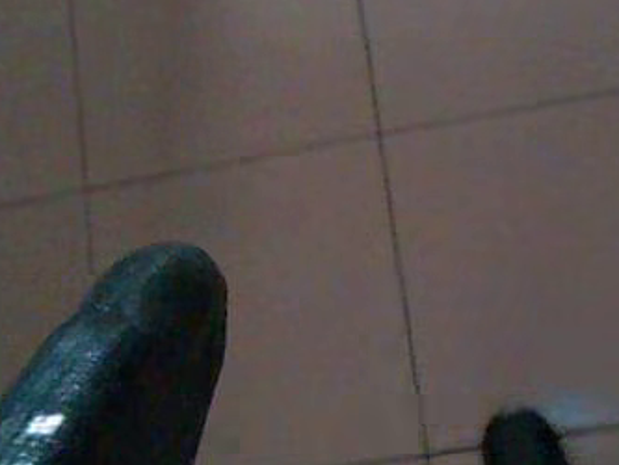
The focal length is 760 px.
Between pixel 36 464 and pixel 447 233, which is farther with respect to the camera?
pixel 447 233

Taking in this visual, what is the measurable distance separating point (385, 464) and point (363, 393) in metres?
0.066

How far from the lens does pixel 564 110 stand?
66.7cm

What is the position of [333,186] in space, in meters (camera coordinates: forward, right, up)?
(0.726, 0.025, 0.044)

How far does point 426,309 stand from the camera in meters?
0.681

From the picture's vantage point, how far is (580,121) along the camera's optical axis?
2.169 ft

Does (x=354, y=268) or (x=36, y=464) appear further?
(x=354, y=268)

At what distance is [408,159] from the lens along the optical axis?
70.7 cm

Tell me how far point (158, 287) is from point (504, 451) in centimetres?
58.8

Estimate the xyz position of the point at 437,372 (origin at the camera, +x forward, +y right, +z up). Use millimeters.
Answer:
(669, 116, -126)

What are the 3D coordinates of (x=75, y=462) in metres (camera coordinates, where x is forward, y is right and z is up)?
(0.065, -0.019, -0.019)

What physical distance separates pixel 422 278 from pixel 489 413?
13.5 centimetres

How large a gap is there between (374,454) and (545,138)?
326mm

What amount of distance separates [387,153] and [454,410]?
0.805ft

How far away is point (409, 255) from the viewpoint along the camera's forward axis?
2.273 feet

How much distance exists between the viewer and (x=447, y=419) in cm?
66.0

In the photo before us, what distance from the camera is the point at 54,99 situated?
85.5 centimetres

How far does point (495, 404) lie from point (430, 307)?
10.4cm

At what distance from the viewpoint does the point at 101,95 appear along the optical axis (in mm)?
835

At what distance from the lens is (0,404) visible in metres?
0.071
